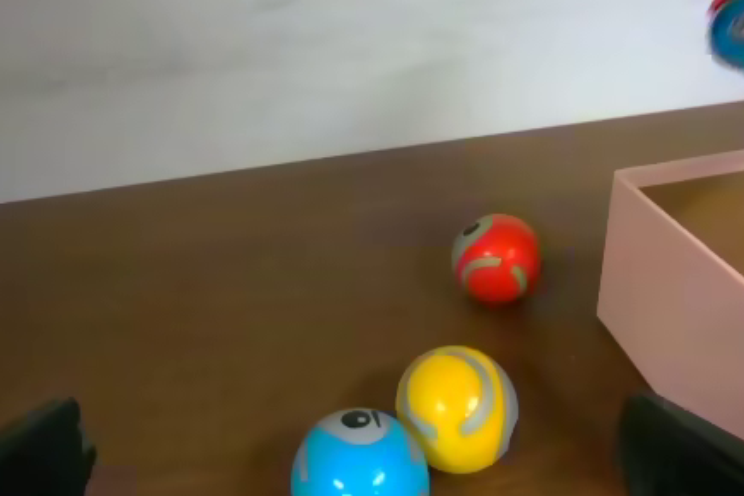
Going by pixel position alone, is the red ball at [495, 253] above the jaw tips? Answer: yes
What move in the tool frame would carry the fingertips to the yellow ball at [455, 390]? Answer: right by 0.044 metres, then down by 0.104 metres, then forward by 0.121 metres
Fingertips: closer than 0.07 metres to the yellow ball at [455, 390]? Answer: no
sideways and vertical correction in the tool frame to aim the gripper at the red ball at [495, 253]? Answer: right by 0.086 metres, then down by 0.097 metres
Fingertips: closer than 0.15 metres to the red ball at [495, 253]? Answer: no
